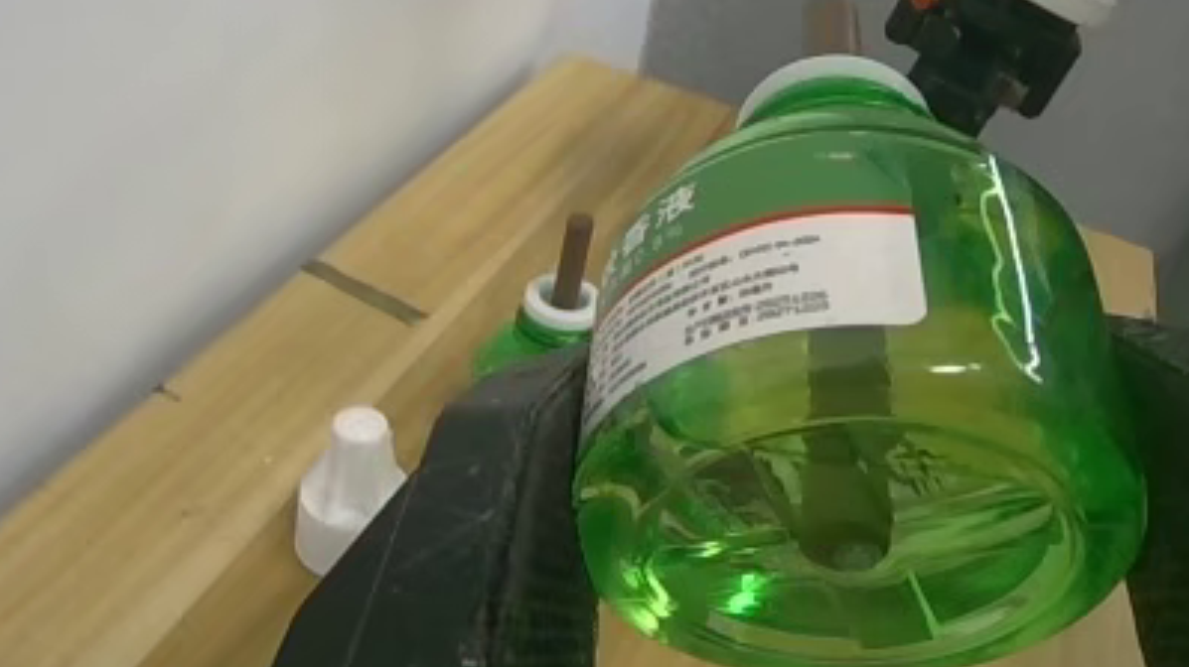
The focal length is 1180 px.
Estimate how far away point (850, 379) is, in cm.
7.7
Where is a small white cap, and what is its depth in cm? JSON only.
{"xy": [353, 477], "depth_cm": 27.6}
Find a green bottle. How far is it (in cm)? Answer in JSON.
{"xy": [856, 471], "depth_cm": 8.1}
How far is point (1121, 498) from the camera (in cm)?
8.3
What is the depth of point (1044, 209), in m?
0.09
